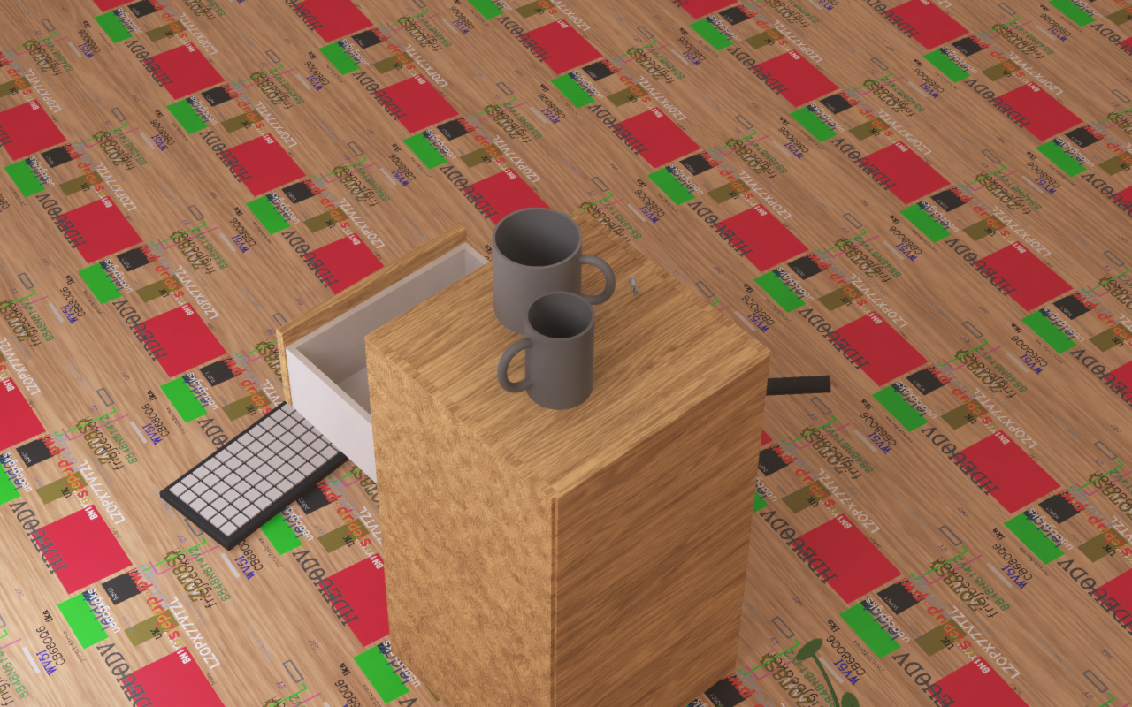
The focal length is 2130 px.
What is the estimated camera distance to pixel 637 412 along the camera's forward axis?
2.085m

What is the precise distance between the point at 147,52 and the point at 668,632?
147.8 centimetres

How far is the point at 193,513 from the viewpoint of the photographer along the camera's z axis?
2667mm

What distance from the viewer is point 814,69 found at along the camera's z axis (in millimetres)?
3319

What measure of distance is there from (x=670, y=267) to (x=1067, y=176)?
0.627 metres

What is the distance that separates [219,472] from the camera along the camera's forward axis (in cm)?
271.0

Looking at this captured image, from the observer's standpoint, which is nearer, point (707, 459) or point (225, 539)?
point (707, 459)

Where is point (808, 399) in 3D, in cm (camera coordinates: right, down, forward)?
(32.3, 6.2, 283.0)

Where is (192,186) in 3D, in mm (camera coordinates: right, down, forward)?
(-547, -244, 3115)

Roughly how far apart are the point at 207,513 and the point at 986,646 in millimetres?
971

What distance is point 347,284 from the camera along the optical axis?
297.6cm

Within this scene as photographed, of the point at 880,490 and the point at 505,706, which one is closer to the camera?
the point at 505,706

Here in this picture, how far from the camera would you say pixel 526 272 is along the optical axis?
2.093 m

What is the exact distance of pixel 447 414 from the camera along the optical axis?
6.862 ft

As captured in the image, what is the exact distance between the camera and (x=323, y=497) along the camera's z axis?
2.705 meters

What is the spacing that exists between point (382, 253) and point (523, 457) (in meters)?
1.031

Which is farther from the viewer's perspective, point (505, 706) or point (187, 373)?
point (187, 373)

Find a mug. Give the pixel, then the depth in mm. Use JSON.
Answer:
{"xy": [539, 248], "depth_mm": 2186}
